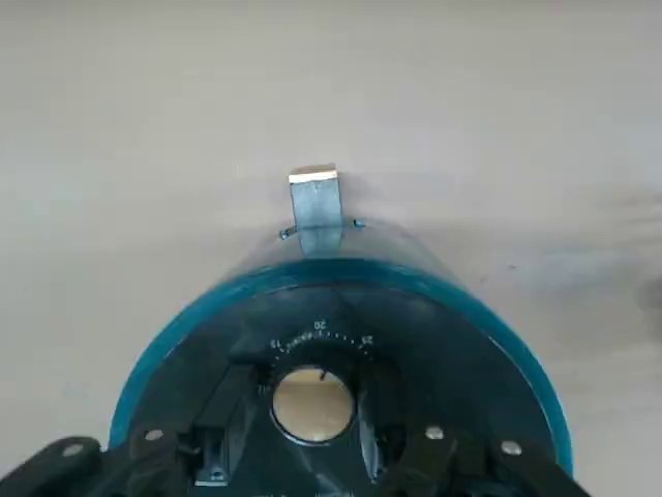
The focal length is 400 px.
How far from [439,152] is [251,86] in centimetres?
20.5

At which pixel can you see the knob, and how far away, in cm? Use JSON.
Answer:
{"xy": [312, 402], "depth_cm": 14.8}

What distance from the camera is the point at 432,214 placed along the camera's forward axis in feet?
1.381

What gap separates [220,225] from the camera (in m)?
0.431

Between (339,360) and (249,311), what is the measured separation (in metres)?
0.042

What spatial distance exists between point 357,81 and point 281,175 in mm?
123

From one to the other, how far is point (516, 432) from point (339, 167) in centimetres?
30.8

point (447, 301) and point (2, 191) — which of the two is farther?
point (2, 191)

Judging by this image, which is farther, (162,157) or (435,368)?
(162,157)

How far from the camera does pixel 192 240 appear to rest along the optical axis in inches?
17.09

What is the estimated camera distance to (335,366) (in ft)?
0.497

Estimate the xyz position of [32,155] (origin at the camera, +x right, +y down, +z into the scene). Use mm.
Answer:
(-326, -105, 429)

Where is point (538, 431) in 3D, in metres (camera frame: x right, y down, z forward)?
(0.087, 0.076, 0.170)

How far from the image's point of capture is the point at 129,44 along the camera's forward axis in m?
0.411

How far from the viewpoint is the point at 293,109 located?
413mm

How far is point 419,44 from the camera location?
401 millimetres

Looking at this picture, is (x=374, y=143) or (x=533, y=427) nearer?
(x=533, y=427)

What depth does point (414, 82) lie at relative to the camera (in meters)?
0.405
